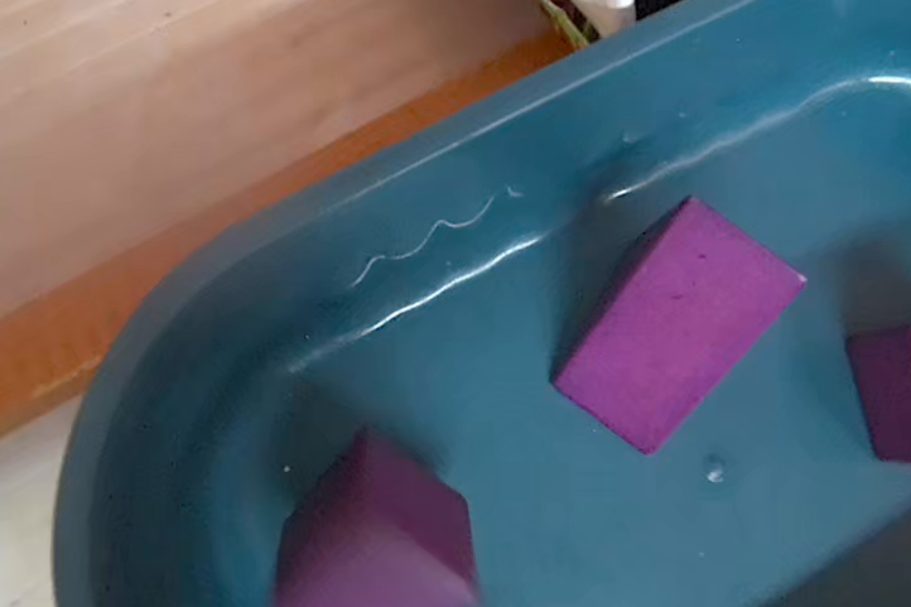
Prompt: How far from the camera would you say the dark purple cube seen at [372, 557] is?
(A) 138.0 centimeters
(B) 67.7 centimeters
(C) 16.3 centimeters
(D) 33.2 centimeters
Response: C

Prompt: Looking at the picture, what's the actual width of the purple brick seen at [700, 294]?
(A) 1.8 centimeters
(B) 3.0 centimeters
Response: B

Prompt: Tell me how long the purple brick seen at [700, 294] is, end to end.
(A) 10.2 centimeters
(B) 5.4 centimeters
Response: B

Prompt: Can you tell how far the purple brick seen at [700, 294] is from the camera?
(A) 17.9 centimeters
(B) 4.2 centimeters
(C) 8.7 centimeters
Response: A

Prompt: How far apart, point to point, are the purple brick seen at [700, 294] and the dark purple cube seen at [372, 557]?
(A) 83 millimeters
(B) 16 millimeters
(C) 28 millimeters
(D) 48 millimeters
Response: A

